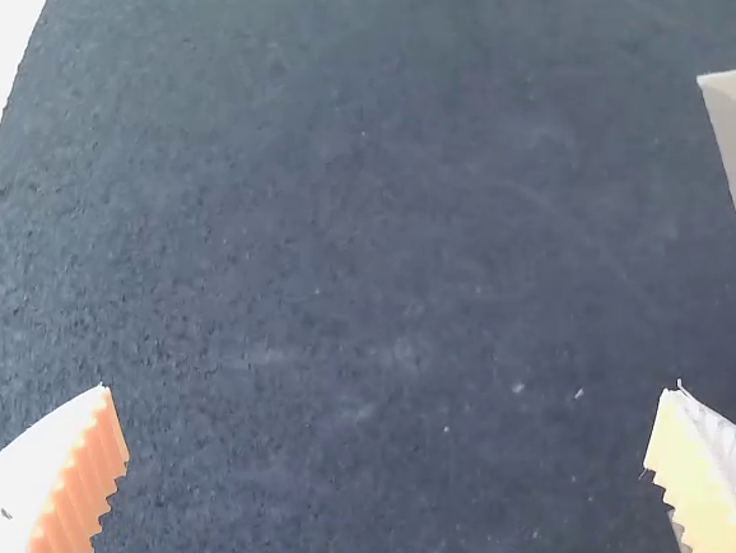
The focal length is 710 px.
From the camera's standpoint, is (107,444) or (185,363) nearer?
(107,444)

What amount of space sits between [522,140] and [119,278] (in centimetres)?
21.4

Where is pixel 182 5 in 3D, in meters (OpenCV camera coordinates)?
(-0.121, -0.175, 0.408)

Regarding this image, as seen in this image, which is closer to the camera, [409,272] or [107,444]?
[107,444]

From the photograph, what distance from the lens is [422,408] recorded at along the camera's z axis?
0.955ft

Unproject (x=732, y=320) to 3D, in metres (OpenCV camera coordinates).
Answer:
(0.179, 0.021, 0.304)

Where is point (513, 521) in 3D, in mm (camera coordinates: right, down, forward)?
(59, 100, 268)

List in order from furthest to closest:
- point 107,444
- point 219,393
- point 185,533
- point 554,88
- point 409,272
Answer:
point 554,88 > point 409,272 > point 219,393 > point 185,533 > point 107,444

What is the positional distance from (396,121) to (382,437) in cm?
16.4

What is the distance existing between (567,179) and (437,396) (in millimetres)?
132

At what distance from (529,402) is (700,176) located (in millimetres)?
164

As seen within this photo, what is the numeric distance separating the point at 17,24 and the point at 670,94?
0.45 meters

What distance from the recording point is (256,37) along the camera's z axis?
0.39 meters

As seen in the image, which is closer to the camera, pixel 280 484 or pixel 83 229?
pixel 280 484

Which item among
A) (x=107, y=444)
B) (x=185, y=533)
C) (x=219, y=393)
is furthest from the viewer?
(x=219, y=393)

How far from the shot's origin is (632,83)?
1.215ft

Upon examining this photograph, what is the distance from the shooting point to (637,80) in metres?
0.37

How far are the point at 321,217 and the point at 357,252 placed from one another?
26mm

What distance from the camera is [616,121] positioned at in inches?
14.06

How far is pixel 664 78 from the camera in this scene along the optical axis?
1.225ft

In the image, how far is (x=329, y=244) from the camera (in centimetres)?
32.6

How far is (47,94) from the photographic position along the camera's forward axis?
380 millimetres

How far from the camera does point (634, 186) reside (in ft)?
1.11
